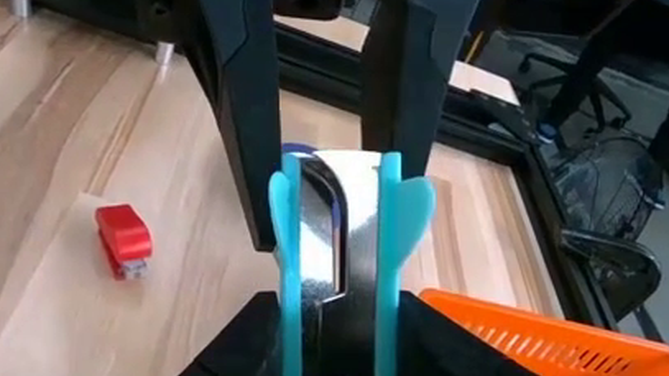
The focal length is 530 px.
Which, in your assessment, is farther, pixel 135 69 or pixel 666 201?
pixel 666 201

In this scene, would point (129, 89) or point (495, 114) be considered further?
point (495, 114)

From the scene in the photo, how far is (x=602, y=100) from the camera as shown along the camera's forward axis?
10.397 feet

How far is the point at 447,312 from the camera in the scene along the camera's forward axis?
0.253 meters

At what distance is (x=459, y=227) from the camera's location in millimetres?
393

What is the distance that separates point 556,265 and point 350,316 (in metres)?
0.338

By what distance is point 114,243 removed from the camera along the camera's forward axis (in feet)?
0.799

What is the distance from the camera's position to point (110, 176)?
0.298 meters

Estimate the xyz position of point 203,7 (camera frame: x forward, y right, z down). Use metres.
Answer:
(0.105, -0.026, -0.036)

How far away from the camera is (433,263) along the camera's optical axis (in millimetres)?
353

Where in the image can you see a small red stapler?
(122, 242)

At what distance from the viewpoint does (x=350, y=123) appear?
17.38 inches

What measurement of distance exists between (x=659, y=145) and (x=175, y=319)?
3.015m

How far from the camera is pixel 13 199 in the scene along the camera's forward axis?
26.0 cm

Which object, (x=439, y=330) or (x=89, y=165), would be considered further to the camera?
(x=89, y=165)

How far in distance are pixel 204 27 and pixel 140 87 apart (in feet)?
0.932

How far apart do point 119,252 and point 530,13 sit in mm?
195

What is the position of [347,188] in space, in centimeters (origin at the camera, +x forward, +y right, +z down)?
(9.7, 0.2, 0.0)
